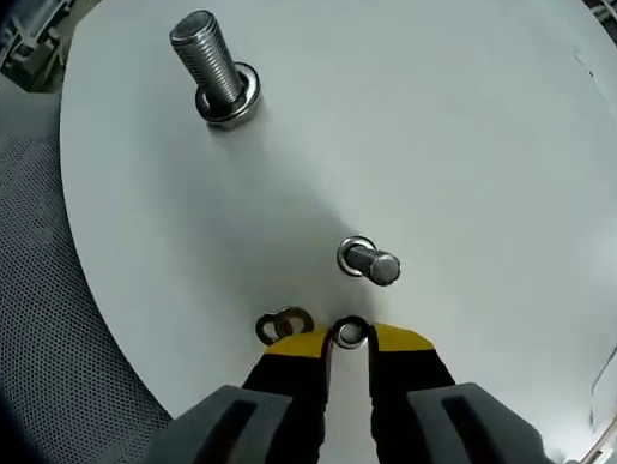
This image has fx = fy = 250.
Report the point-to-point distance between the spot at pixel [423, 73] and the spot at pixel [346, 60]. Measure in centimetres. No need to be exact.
I'd say 5 cm.
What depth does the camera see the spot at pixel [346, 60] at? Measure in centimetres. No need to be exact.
It's roughly 13 cm from the lens.
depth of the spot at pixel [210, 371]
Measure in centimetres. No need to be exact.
That's 12 cm.
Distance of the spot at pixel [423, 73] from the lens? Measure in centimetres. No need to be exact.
It's roughly 12 cm from the lens.
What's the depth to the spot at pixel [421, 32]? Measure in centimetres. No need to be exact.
Somewhere near 13 cm.
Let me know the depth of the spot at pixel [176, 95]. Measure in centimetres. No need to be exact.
About 13 cm from the camera.
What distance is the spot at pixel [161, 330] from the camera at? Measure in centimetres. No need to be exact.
Depth: 13 cm.
